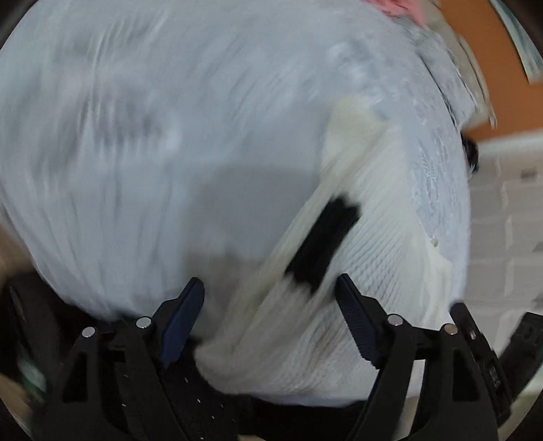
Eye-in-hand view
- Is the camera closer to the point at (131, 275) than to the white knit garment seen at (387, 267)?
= yes
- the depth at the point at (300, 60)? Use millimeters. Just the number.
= 169
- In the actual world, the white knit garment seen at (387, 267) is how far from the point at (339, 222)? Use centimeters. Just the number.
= 6
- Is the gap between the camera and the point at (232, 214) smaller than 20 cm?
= yes
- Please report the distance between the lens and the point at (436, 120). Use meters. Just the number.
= 0.50
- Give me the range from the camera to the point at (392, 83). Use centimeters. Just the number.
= 30
